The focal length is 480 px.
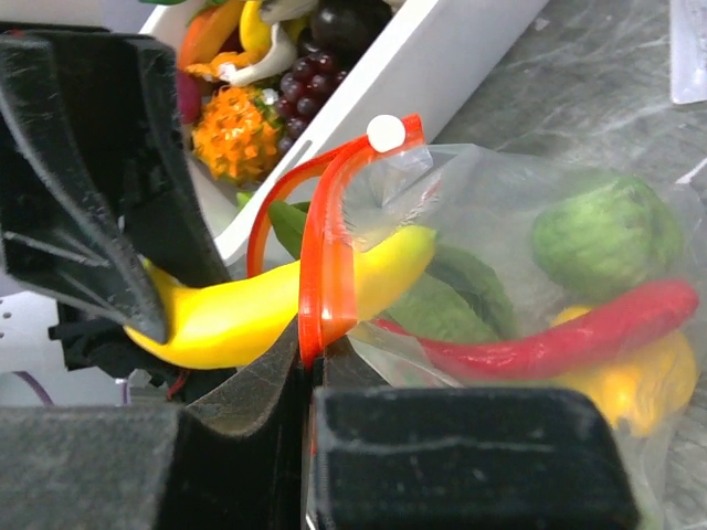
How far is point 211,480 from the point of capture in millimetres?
41

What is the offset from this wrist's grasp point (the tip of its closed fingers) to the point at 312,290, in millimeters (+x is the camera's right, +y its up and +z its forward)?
(1, 12, -33)

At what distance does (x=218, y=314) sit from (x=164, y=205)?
0.216 feet

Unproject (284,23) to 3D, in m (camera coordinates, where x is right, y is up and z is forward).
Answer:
(-0.066, 0.230, 0.452)

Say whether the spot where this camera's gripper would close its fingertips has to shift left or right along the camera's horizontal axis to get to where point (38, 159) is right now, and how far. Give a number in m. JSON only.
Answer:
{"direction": "left", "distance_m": 0.103}

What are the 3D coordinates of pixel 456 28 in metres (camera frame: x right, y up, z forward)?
(0.073, 0.167, 0.338)

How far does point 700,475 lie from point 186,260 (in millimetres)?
315

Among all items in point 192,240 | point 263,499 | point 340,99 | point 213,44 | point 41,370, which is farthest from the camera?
point 213,44

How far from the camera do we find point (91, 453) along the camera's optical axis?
0.031m

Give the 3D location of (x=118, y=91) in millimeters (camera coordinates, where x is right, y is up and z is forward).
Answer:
(-104, 77, 207)

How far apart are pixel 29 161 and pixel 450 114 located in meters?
0.337

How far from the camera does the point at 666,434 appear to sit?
29.6 centimetres

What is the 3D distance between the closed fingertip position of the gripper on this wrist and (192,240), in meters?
0.099

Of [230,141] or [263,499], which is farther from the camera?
[230,141]

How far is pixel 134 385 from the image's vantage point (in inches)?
22.02

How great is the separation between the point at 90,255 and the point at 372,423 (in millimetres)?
191

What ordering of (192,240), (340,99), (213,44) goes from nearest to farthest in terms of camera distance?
(192,240)
(340,99)
(213,44)

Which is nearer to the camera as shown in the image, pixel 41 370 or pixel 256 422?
pixel 256 422

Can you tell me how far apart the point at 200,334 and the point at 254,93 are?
324 millimetres

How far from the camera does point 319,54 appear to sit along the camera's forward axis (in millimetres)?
411

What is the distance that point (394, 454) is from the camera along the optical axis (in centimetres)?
3.1

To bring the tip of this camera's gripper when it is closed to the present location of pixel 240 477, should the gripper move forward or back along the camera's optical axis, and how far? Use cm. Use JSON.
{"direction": "back", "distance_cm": 9.9}

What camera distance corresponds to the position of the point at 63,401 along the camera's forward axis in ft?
2.055

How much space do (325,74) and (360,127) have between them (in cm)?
10.6

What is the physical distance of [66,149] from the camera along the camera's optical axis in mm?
176

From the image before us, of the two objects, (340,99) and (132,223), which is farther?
(340,99)

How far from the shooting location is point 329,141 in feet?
1.034
